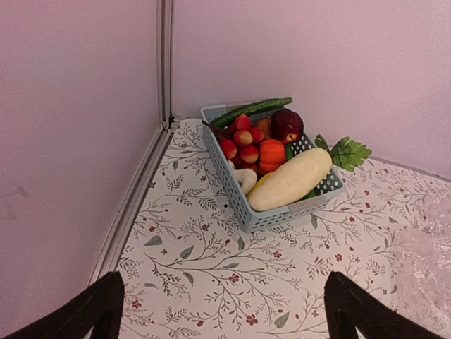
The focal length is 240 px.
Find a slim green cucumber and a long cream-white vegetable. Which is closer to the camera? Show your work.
Slim green cucumber: at (254, 109), depth ≈ 54.0 cm
Long cream-white vegetable: at (290, 179), depth ≈ 38.0 cm
Compare the depths: 38.0 < 54.0
Answer: long cream-white vegetable
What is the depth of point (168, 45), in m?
0.500
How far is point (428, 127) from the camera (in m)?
0.533
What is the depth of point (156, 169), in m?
0.507
